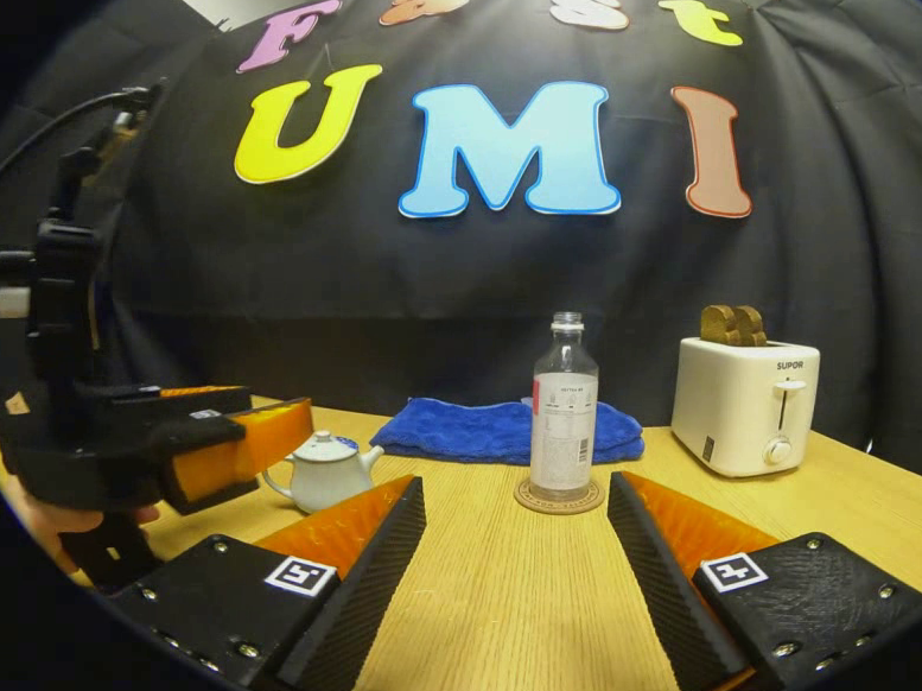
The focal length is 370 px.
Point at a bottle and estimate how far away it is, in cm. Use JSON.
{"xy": [566, 367], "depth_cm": 30.1}
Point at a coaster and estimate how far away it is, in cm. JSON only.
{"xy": [583, 504], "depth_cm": 30.1}
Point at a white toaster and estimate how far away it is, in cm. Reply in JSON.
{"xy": [745, 385], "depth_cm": 31.1}
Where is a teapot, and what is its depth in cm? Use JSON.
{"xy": [329, 477], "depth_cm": 24.1}
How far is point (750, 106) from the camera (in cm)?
53.5
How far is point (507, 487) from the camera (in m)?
0.343
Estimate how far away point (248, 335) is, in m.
0.563
